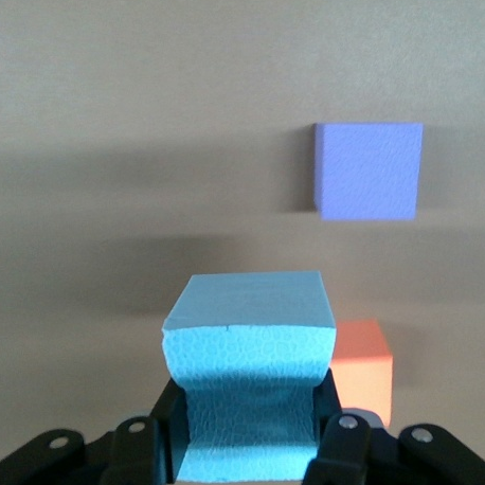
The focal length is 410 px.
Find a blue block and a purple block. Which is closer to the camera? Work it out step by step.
Blue block: at (248, 344), depth ≈ 13.8 cm
Purple block: at (367, 163), depth ≈ 24.4 cm
Depths: 13.8 < 24.4
Closer: blue block
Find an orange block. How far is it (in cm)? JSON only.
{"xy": [360, 365], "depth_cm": 29.3}
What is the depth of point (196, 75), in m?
0.28
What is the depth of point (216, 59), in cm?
28.2
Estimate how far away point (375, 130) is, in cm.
23.9
